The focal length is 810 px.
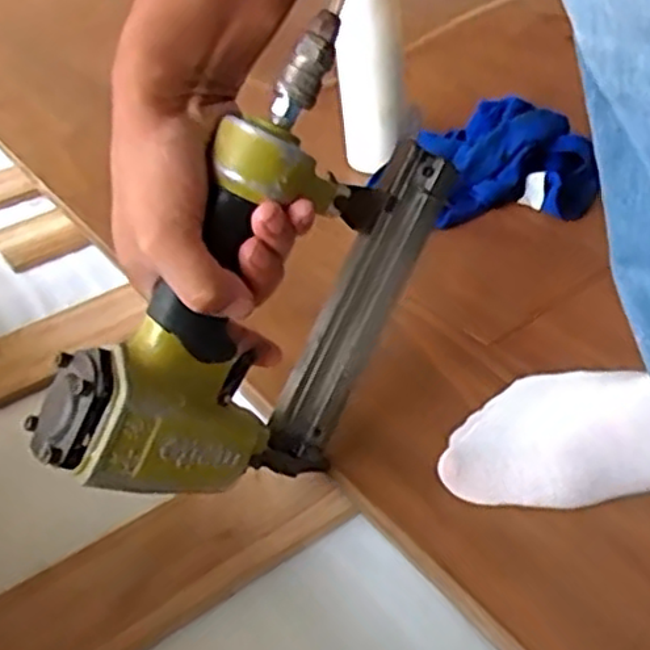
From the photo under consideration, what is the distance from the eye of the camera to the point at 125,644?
0.450 meters

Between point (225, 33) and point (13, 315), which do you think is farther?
point (13, 315)

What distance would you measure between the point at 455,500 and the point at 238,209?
0.680 feet

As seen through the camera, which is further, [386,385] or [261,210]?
[386,385]

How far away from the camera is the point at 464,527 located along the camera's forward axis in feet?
1.483

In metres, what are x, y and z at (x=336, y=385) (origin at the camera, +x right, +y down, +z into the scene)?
(0.008, 0.036, 0.481)

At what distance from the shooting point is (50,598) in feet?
1.567

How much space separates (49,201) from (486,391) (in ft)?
1.769

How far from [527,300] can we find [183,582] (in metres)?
0.328

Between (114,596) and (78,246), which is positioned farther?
(78,246)

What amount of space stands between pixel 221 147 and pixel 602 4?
0.641 ft

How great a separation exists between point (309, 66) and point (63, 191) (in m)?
0.489

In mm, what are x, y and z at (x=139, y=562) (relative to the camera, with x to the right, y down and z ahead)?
(-107, 139, 487)

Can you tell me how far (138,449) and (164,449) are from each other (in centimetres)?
1.3

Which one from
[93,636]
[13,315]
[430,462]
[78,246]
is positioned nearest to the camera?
[93,636]

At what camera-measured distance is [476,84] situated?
0.974 metres

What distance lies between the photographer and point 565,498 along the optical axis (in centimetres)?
44.3

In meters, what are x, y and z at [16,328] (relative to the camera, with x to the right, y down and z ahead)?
(-0.250, 0.003, 0.689)

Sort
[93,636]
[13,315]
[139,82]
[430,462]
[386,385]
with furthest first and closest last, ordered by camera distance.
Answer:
[13,315], [386,385], [430,462], [93,636], [139,82]

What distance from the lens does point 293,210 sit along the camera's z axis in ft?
1.351

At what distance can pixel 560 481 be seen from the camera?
438 millimetres

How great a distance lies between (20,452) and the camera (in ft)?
1.924

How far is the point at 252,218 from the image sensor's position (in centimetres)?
40.4
